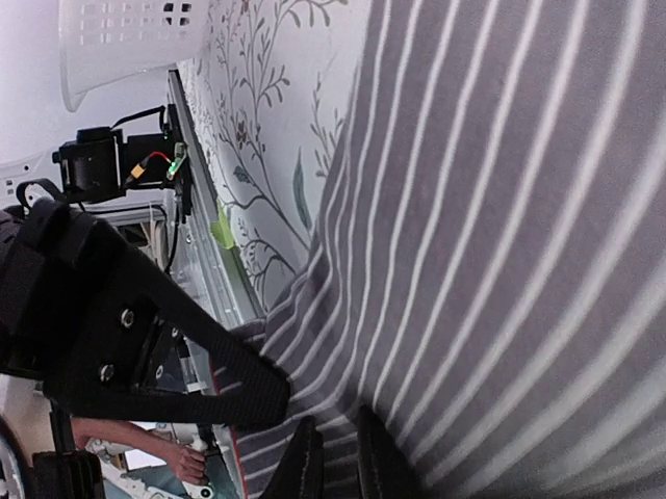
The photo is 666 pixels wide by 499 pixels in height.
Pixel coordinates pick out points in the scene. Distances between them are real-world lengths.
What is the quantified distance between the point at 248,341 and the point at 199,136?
0.723ft

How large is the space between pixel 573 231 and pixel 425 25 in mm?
50

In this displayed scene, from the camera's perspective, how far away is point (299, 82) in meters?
0.12

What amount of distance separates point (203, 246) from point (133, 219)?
454 millimetres

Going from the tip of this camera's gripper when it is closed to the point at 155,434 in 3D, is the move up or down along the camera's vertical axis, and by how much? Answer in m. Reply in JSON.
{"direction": "down", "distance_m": 0.387}

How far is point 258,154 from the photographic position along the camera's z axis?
15.8 cm

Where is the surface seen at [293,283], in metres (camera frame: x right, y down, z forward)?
(-0.015, 0.014, 0.133)

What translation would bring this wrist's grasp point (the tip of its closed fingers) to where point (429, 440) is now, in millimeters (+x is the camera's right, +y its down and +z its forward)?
(21, -6, -19)

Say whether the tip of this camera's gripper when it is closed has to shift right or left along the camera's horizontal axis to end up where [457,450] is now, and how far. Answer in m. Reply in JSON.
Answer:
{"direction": "right", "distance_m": 0.026}

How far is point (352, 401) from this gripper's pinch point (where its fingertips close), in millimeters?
10

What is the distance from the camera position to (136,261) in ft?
0.37

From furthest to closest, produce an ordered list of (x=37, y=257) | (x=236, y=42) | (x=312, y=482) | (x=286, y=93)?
(x=236, y=42) > (x=286, y=93) > (x=37, y=257) > (x=312, y=482)

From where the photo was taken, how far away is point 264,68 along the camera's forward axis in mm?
141

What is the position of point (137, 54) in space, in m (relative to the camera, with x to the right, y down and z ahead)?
(-0.136, -0.133, 0.194)

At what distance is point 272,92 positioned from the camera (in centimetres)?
13.6

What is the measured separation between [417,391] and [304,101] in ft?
0.32

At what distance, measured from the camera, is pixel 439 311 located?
2.85 inches

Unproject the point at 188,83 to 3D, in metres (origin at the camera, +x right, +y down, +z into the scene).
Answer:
(-0.150, -0.168, 0.317)

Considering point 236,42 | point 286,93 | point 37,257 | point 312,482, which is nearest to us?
point 312,482

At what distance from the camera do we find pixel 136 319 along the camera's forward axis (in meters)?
0.11

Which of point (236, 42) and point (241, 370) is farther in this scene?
point (236, 42)

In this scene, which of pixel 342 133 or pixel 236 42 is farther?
pixel 236 42

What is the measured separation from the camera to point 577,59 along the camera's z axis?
0.131 feet

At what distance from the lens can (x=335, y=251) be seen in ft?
0.35

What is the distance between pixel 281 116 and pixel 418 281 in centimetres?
8.9

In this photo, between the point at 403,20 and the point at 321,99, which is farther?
the point at 321,99

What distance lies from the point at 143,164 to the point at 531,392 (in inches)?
16.75
